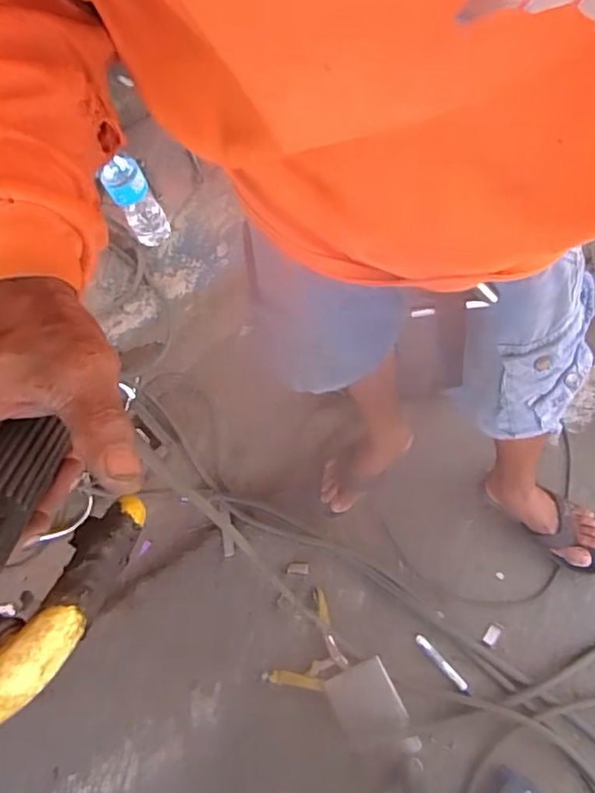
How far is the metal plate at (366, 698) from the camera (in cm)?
99.2
